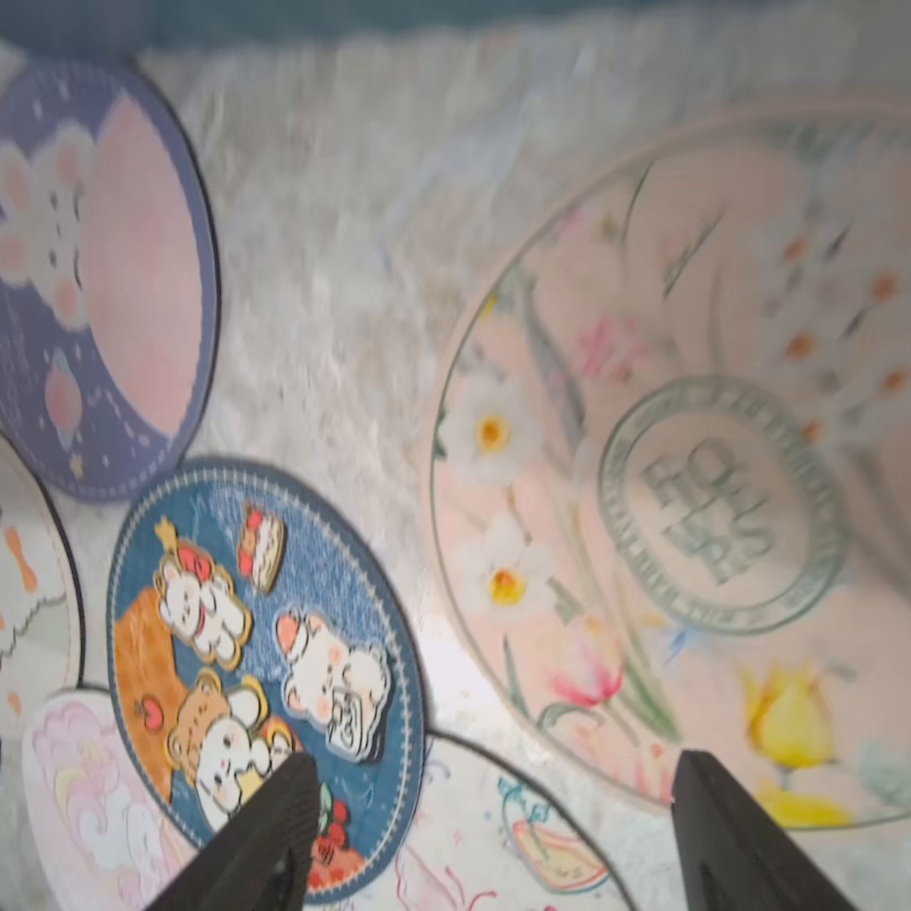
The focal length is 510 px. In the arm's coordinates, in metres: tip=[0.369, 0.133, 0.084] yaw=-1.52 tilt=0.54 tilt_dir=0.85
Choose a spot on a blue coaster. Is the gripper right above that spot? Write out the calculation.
Blue coaster: pixel (261, 650)
Spot straight below the gripper: (589, 628)
Gap right in the picture ~ -0.142 m
Gap up in the picture ~ -0.032 m
Picture right, in the arm's axes = (cos(yaw), sin(yaw)) = (cos(-1.52), sin(-1.52)) = (0.051, -0.999)
Picture up, in the arm's axes = (-sin(yaw), cos(yaw)) = (0.999, 0.051)
Move = gap right * picture right + gap up * picture up = -0.142 * (0.051, -0.999) + (-0.032) * (0.999, 0.051) = (-0.039, 0.140) m
Target = tip + move = (0.369, 0.133) + (-0.039, 0.140) = (0.330, 0.273) m
Distance to move = sqrt((-0.039)**2 + 0.140**2) = 0.145 m
Lined up (within 0.02 m)? 0.145 >= 0.02, so no
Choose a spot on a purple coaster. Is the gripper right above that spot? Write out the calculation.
Purple coaster: pixel (89, 232)
Spot straight below the gripper: (589, 628)
Gap right in the picture ~ -0.227 m
Gap up in the picture ~ 0.137 m
Picture right, in the arm's axes = (cos(yaw), sin(yaw)) = (cos(-1.52), sin(-1.52)) = (0.051, -0.999)
Picture up, in the arm's axes = (-sin(yaw), cos(yaw)) = (0.999, 0.051)
Move = gap right * picture right + gap up * picture up = -0.227 * (0.051, -0.999) + 0.137 * (0.999, 0.051) = (0.125, 0.234) m
Target = tip + move = (0.369, 0.133) + (0.125, 0.234) = (0.494, 0.367) m
Distance to move = sqrt(0.125**2 + 0.234**2) = 0.265 m
Lined up (within 0.02 m)? 0.265 >= 0.02, so no
